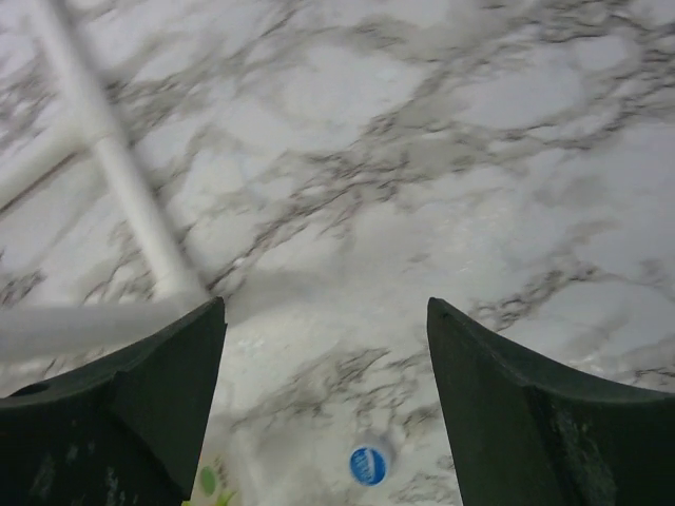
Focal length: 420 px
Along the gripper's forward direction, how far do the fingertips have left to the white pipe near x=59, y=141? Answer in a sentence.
Along where the gripper points, the separation between its tips and the white pipe near x=59, y=141 is 20.9 centimeters.
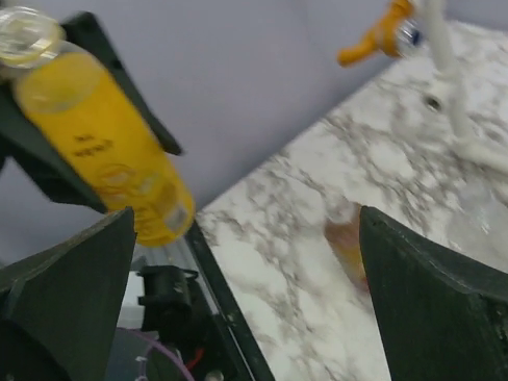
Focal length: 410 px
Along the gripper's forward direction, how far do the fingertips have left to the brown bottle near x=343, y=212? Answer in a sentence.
Along where the gripper points, the separation between its tips and the brown bottle near x=343, y=212 is 17.1 centimeters.
